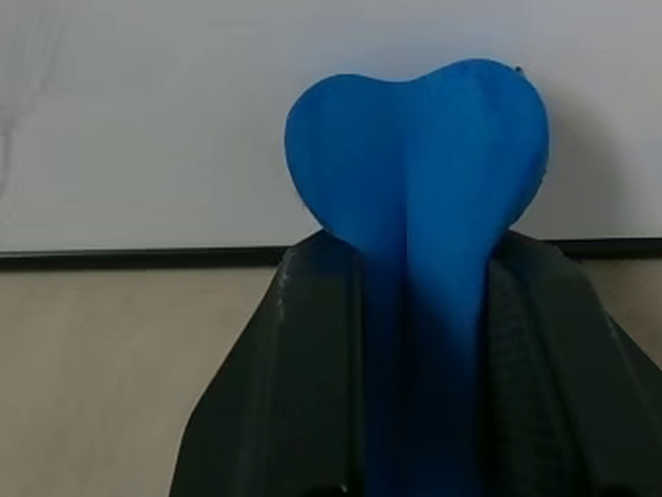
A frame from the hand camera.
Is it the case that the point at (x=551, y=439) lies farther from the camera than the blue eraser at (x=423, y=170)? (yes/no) no
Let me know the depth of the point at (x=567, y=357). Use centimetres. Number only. 6.9
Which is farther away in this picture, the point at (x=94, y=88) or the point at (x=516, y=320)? point at (x=94, y=88)
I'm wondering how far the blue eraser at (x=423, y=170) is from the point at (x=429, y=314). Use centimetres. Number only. 1.7
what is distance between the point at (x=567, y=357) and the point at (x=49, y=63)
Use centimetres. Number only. 8.0
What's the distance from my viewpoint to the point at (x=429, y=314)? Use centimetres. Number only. 8.8
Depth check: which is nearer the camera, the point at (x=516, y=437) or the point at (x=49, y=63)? point at (x=516, y=437)
